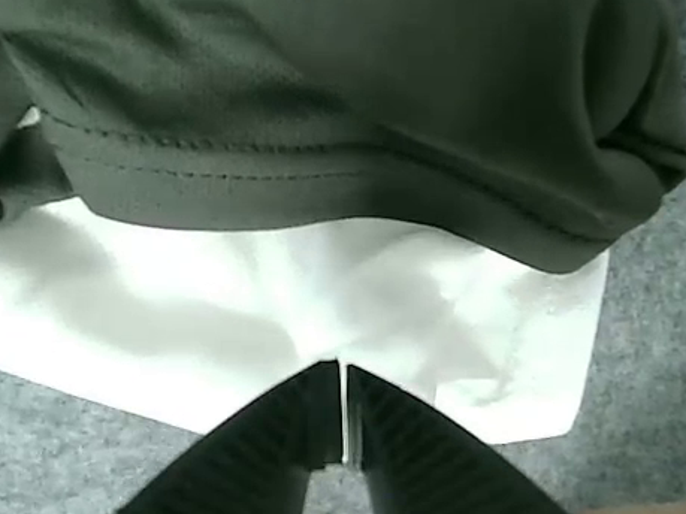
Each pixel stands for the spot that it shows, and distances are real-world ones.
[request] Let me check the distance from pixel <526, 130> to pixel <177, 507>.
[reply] 2.8 inches
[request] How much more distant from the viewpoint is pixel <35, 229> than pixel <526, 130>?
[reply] 1.3 inches
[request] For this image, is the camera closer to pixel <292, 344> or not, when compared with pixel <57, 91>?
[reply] No
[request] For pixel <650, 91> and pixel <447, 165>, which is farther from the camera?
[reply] Pixel <447, 165>
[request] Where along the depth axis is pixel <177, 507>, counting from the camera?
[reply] 3.6 inches
